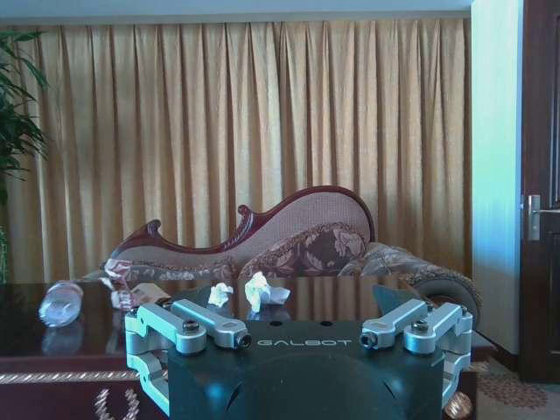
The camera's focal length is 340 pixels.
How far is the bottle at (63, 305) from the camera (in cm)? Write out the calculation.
True size ≈ 6.7 cm
Endpoints: (44, 296), (78, 313)
Size in the image = √((78 - 44)² + (313 - 296)²) = 38 px
Distance from the camera = focal length · true size / size in the image = 340 · 6.7 / 38 = 59.9 cm
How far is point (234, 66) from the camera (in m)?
2.610
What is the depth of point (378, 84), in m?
2.665
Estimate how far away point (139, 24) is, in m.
2.574
